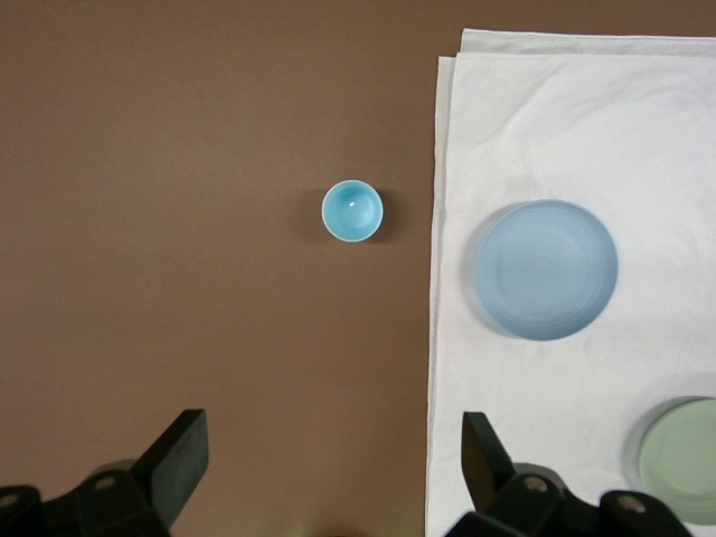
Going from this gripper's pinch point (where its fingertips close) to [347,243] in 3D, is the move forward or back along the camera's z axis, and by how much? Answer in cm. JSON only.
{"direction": "forward", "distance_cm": 46.9}

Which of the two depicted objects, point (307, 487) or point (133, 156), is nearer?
point (133, 156)

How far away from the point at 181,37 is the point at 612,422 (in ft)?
2.746

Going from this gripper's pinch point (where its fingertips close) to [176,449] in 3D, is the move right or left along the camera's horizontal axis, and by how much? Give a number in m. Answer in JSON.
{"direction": "left", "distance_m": 0.044}

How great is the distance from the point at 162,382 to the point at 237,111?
42.9 centimetres

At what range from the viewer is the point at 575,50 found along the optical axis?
574 millimetres

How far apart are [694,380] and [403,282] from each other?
44.8 centimetres

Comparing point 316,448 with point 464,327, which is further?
point 316,448

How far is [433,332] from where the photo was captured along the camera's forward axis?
0.642 m

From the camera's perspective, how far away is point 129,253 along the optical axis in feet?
2.139

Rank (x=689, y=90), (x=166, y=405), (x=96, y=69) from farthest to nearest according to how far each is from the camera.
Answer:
(x=166, y=405) → (x=96, y=69) → (x=689, y=90)

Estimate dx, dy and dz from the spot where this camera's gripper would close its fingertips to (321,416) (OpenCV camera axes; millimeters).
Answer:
(-52, 160, 508)

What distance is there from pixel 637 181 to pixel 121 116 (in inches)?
28.90

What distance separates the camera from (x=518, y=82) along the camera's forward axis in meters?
0.582

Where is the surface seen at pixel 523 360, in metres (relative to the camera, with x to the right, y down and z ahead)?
(0.238, 0.129, 0.637)

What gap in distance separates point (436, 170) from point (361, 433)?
41.2 centimetres

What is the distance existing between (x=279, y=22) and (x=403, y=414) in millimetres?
592

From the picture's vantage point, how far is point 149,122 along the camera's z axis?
62.2 centimetres

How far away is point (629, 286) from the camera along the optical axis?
61.2 centimetres

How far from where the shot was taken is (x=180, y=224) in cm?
64.1

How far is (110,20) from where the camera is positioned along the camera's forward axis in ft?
1.980

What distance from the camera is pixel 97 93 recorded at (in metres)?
0.619

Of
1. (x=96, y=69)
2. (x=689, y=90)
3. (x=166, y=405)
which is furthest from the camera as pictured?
(x=166, y=405)

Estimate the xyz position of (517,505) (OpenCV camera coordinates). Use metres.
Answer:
(0.035, 0.052, 0.097)

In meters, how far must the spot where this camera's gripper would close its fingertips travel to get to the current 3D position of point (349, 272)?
0.479

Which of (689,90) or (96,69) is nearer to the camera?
(689,90)

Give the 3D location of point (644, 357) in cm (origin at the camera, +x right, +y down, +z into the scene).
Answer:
(41.3, 12.2, 62.6)
